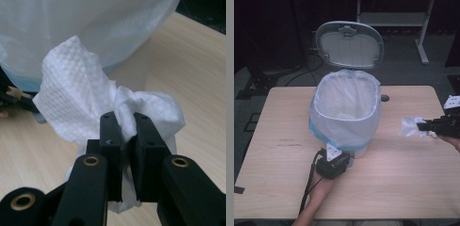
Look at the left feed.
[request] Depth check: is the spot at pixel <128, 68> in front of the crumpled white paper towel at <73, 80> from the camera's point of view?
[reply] no
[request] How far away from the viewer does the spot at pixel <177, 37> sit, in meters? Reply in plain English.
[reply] Along the camera's viewing axis, the spot at pixel <177, 37> is 0.47 meters out.
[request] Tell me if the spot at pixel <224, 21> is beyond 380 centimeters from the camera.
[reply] no
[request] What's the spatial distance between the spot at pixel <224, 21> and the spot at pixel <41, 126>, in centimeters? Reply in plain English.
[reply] The spot at pixel <224, 21> and the spot at pixel <41, 126> sit about 176 centimeters from each other.
